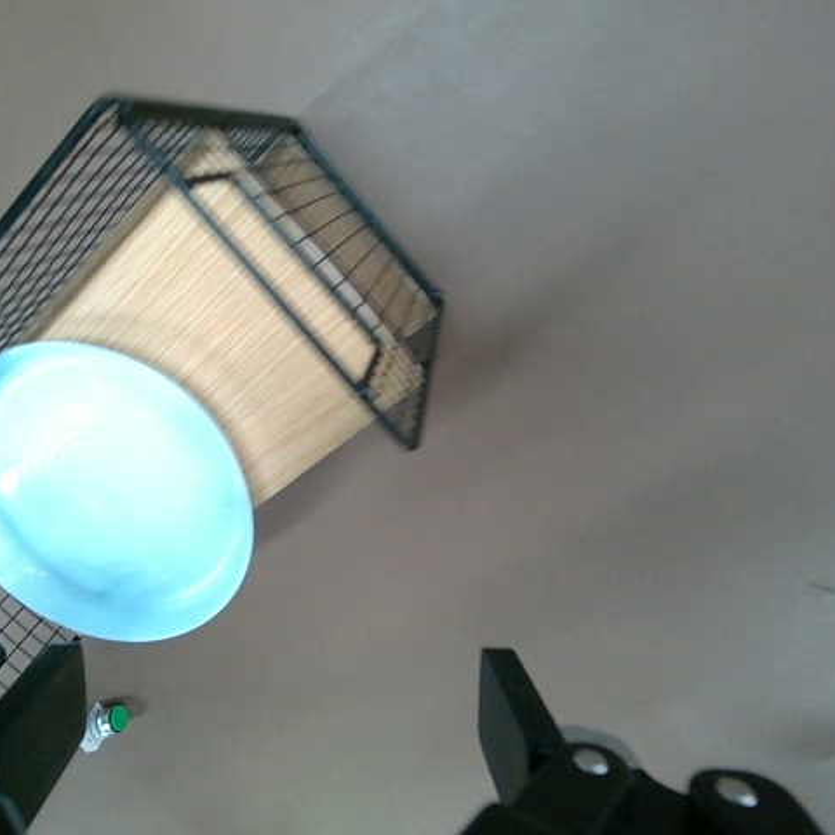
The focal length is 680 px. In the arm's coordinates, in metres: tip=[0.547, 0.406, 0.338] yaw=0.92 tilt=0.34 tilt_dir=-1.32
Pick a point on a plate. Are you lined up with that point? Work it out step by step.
Plate: at (94, 486)
Where the gripper would land: (414, 328)
Offset right in the picture ≈ -0.162 m
Offset up in the picture ≈ -0.055 m
Picture right, in the arm's axes = (cos(yaw), sin(yaw)) = (cos(0.92), sin(0.92)) = (0.606, 0.796)
Picture up, in the arm's axes = (-sin(yaw), cos(yaw)) = (-0.796, 0.606)
Move = offset right * picture right + offset up * picture up = -0.162 * (0.606, 0.796) + (-0.055) * (-0.796, 0.606) = (-0.054, -0.162) m
Target = tip + move = (0.547, 0.406) + (-0.054, -0.162) = (0.493, 0.244) m
Distance to move = sqrt((-0.054)^2 + (-0.162)^2) = 0.171 m
Lined up (within 0.02 m)? 0.171 >= 0.02, so no
